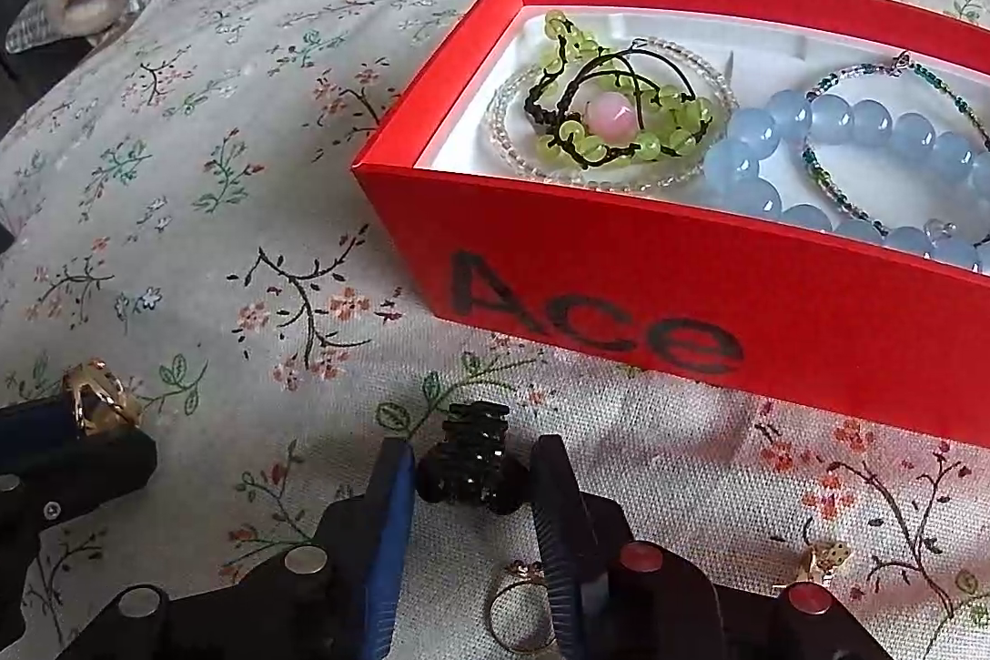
<question>If the gold earring and the black hair clip swapped places, which one would move leftward in the picture, the black hair clip or the gold earring?</question>
<answer>The gold earring</answer>
<question>If an object at the centre and the gold earring were listed from right to left, would the gold earring be listed before or after the centre object?</question>
<answer>Before</answer>
